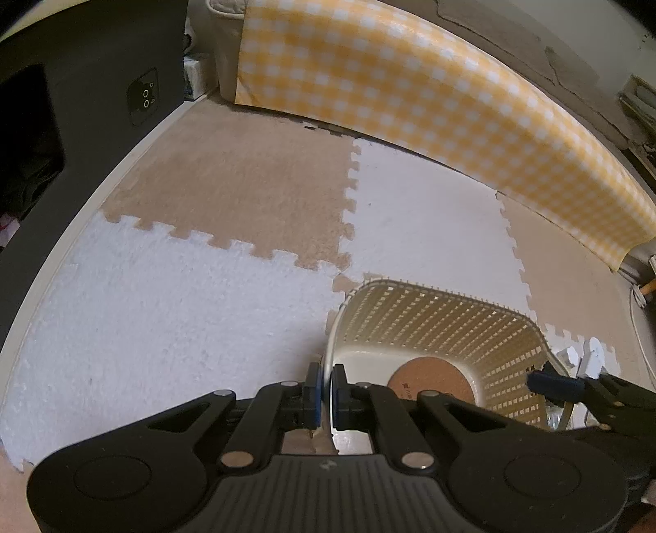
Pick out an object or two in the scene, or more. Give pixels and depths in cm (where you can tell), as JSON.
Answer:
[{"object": "yellow-and-white checked cloth", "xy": [430, 106], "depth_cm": 38.6}, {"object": "dark cabinet", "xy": [94, 89]}]

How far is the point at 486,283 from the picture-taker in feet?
1.202

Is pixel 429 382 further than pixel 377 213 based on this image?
No

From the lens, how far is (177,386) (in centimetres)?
21.8

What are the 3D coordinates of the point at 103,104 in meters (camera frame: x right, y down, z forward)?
(-0.265, -0.230, 0.232)

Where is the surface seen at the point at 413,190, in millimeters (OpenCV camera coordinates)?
(128, -162, 426)

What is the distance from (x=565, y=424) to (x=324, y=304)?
24.4 cm

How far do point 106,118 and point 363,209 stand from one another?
35.6 cm

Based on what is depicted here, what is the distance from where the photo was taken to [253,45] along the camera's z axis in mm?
328

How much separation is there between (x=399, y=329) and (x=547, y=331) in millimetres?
279

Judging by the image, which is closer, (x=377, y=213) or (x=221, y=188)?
(x=221, y=188)

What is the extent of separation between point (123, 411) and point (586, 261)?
2.737 feet

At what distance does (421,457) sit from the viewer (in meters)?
0.059

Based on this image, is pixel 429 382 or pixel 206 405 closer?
pixel 206 405

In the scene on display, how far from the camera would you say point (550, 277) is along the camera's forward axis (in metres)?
0.424

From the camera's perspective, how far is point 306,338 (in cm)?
26.9

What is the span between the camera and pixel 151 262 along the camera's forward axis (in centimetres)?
26.5

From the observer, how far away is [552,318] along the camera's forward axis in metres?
0.373
